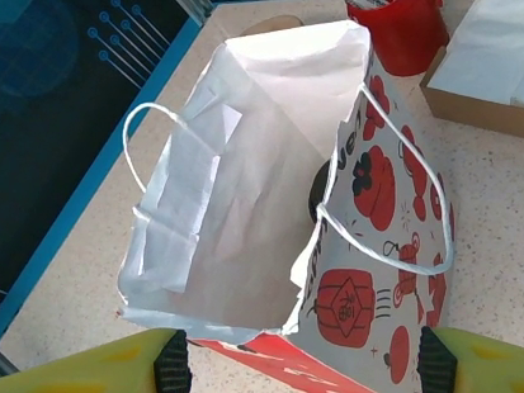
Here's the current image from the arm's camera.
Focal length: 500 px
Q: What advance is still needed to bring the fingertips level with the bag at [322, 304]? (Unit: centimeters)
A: approx. 13.1 cm
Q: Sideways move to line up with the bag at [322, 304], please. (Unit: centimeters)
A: 1.2 cm to the right
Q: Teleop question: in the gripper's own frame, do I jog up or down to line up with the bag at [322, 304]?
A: down
